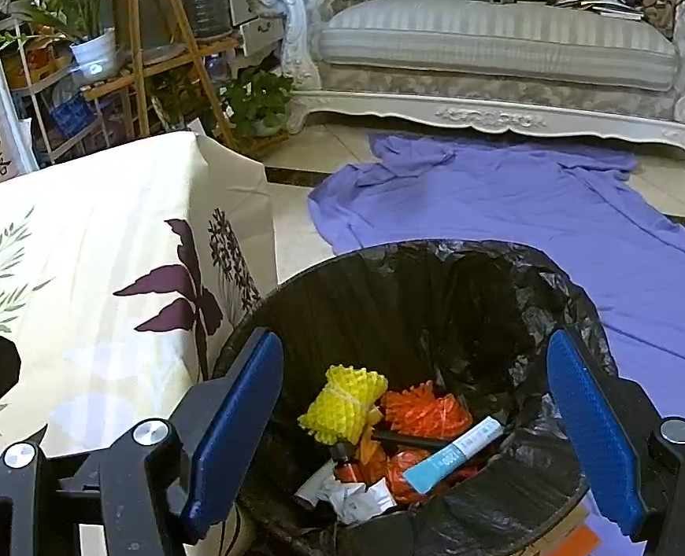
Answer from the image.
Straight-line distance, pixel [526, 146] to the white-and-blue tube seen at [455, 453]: 144.1 centimetres.
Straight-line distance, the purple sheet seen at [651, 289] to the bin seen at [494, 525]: 102.5 centimetres.
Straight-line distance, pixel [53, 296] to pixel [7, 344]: 18.3 centimetres.
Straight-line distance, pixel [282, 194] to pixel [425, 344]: 121.4 centimetres.
